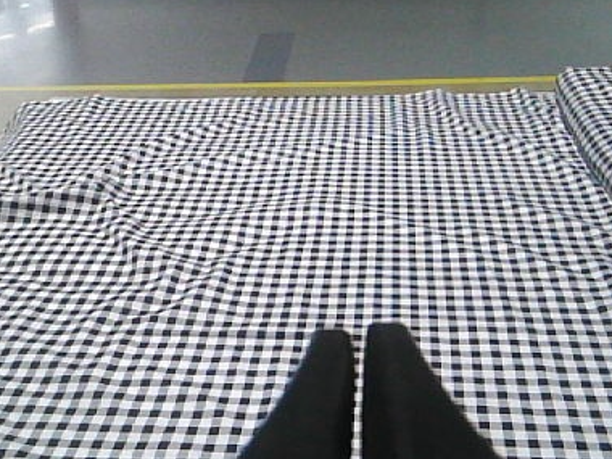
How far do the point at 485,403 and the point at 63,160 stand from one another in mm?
829

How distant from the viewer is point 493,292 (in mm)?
910

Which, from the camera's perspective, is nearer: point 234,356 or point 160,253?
point 234,356

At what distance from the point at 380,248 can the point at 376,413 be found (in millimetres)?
914

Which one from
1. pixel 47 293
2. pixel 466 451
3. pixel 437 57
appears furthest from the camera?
pixel 437 57

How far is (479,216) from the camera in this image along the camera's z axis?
1066 millimetres

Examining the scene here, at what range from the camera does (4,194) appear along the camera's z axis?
1174 millimetres

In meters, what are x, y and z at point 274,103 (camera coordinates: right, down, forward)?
(-0.059, -0.237, 1.493)

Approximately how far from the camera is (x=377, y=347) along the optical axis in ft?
0.352

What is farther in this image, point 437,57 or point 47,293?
point 437,57

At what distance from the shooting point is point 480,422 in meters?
0.733

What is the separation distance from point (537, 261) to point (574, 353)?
0.582 ft

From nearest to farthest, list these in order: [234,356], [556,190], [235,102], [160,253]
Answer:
[234,356] → [160,253] → [556,190] → [235,102]

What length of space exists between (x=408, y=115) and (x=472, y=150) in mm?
189

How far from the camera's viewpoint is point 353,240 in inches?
40.54

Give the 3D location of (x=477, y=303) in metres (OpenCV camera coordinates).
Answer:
(0.193, 0.084, 0.893)

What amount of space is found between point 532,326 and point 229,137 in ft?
2.233

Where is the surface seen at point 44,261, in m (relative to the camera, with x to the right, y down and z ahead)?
(-0.325, 0.039, 1.027)

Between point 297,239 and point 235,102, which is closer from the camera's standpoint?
point 297,239

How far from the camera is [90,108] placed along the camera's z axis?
1515mm

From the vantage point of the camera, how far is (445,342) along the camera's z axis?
840mm

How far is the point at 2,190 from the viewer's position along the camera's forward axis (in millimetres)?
1190

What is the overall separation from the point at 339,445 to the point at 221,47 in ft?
11.869
